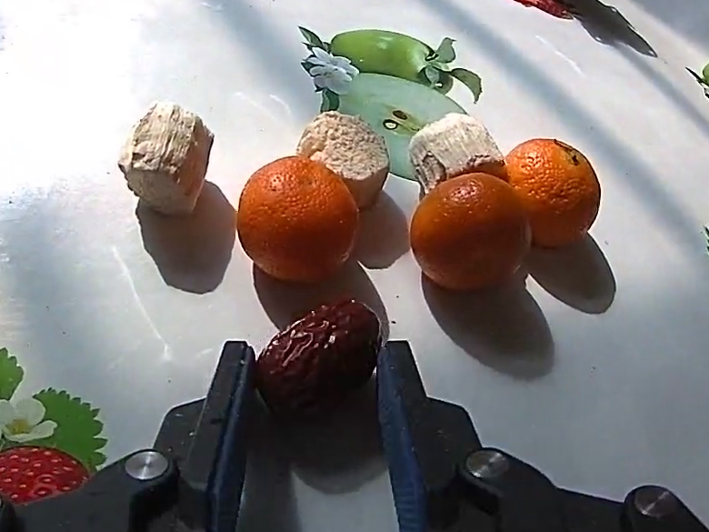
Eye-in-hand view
Prompt: What's the biggest dimension of the wrinkled red date in inches?
Response: Maybe 1.2 in.

